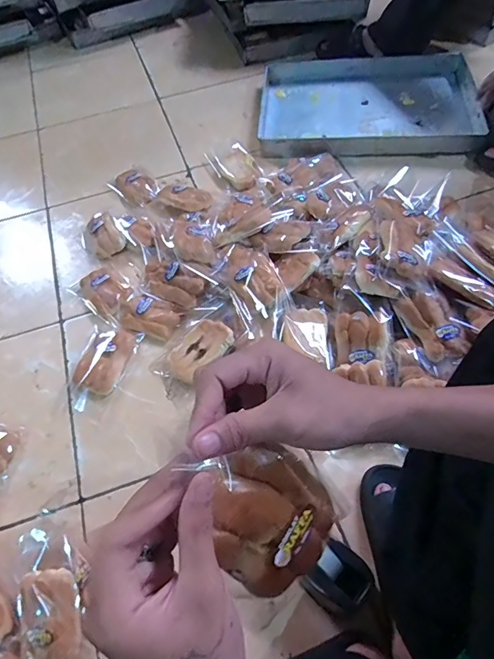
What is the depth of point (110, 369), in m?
0.849
